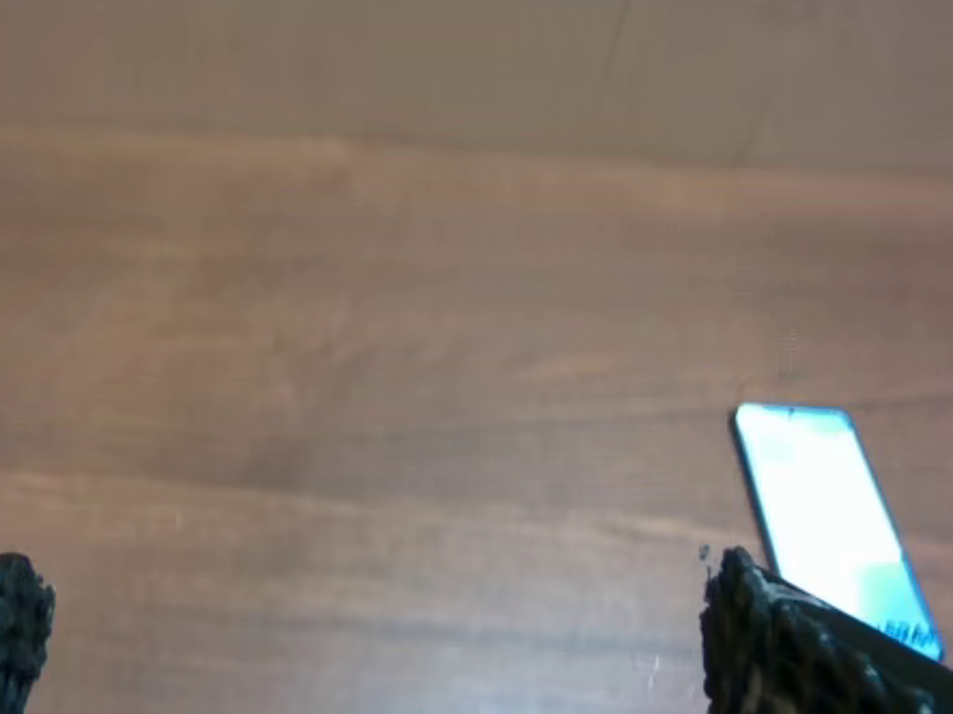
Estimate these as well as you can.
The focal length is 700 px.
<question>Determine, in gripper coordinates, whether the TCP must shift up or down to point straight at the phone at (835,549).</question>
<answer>down</answer>
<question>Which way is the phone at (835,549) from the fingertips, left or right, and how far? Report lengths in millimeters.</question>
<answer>262 right</answer>
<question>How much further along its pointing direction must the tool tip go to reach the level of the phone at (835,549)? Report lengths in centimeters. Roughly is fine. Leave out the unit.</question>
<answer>24</answer>
